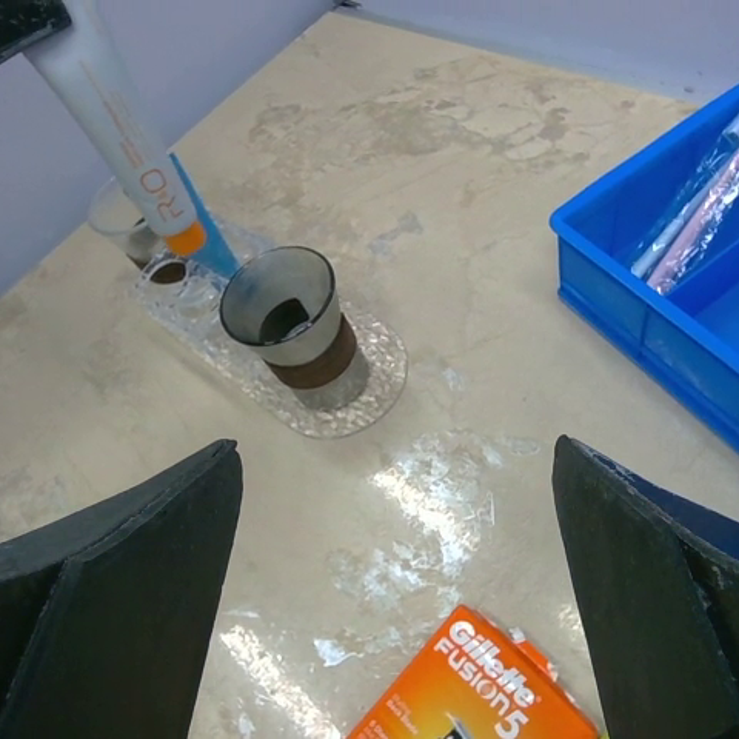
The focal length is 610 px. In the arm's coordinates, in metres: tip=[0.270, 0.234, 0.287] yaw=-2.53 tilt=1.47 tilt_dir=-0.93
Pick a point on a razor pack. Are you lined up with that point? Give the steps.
Razor pack: pixel (465, 701)
Spot straight below the gripper: (501, 641)
Error right in the picture ≈ -0.023 m
Error up in the picture ≈ -0.030 m
Picture right, in the arm's axes = (cos(yaw), sin(yaw)) = (cos(-2.53), sin(-2.53)) = (-0.819, -0.574)
Picture up, in the arm's axes = (-sin(yaw), cos(yaw)) = (0.574, -0.819)
Move = error right * picture right + error up * picture up = -0.023 * (-0.819, -0.574) + (-0.030) * (0.574, -0.819) = (0.002, 0.038) m
Goal = tip + move = (0.270, 0.234) + (0.002, 0.038) = (0.272, 0.272) m
Length of the move = sqrt(0.002^2 + 0.038^2) = 0.038 m
Lined up (within 0.02 m)? 0.038 >= 0.02, so no
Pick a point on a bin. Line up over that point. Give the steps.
Bin: pixel (696, 370)
Spot straight below the gripper: (501, 641)
Error right in the picture ≈ 0.136 m
Error up in the picture ≈ 0.143 m
Picture right, in the arm's axes = (cos(yaw), sin(yaw)) = (cos(-2.53), sin(-2.53)) = (-0.819, -0.574)
Picture up, in the arm's axes = (-sin(yaw), cos(yaw)) = (0.574, -0.819)
Move = error right * picture right + error up * picture up = 0.136 * (-0.819, -0.574) + 0.143 * (0.574, -0.819) = (-0.029, -0.195) m
Goal = tip + move = (0.270, 0.234) + (-0.029, -0.195) = (0.241, 0.039) m
Length of the move = sqrt((-0.029)^2 + (-0.195)^2) = 0.197 m
Lined up already (within 0.02 m)? 0.197 >= 0.02, so no
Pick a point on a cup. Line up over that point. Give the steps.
Cup: pixel (293, 347)
Spot straight below the gripper: (501, 641)
Error right in the picture ≈ -0.110 m
Error up in the picture ≈ 0.166 m
Picture right, in the arm's axes = (cos(yaw), sin(yaw)) = (cos(-2.53), sin(-2.53)) = (-0.819, -0.574)
Picture up, in the arm's axes = (-sin(yaw), cos(yaw)) = (0.574, -0.819)
Move = error right * picture right + error up * picture up = -0.110 * (-0.819, -0.574) + 0.166 * (0.574, -0.819) = (0.185, -0.073) m
Goal = tip + move = (0.270, 0.234) + (0.185, -0.073) = (0.455, 0.161) m
Length of the move = sqrt(0.185^2 + (-0.073)^2) = 0.199 m
Lined up already (within 0.02 m)? 0.199 >= 0.02, so no
